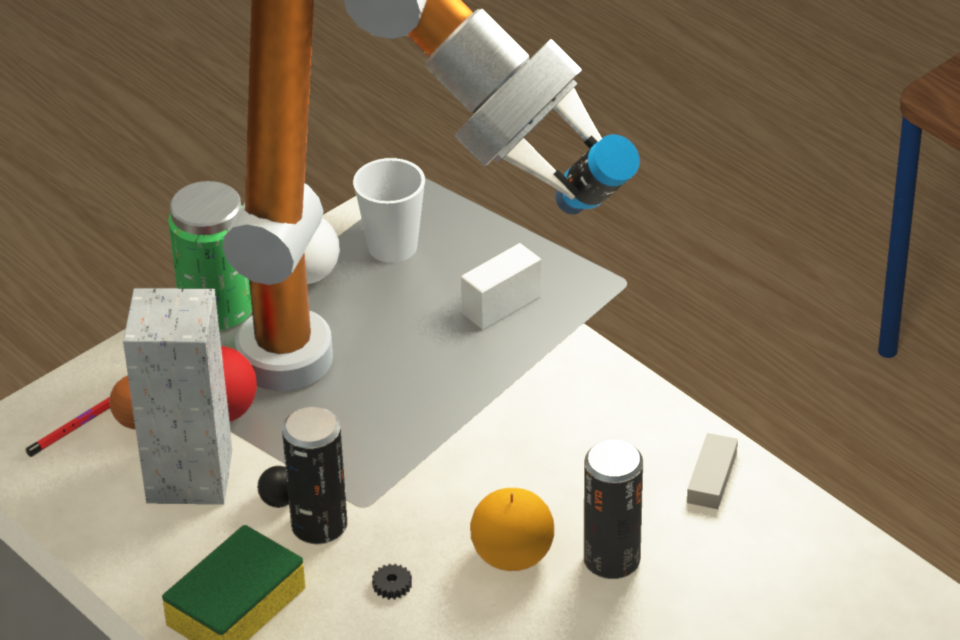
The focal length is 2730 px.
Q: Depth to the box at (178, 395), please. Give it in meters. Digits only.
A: 2.49
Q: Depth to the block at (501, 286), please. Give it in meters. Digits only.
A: 2.74
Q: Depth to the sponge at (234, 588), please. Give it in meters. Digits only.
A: 2.45
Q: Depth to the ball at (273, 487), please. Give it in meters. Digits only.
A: 2.56
